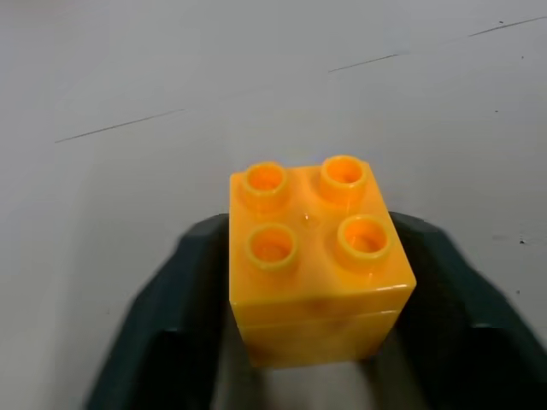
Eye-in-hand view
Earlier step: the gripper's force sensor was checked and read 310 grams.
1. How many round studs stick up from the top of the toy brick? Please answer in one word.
Four
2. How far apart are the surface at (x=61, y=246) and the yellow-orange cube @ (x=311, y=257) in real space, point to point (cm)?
It comes to 8.9 cm.
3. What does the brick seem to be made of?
Shiny, hard plastic
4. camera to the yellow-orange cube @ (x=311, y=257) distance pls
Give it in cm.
The camera is 6.8 cm from the yellow-orange cube @ (x=311, y=257).
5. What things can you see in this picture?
I can see a yellow-orange toy brick, two dark gripper fingers and a pale, scuffed surface.
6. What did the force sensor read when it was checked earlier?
The force sensor read 310 grams.
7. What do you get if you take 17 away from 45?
Taking 17 away from 45 leaves 28.
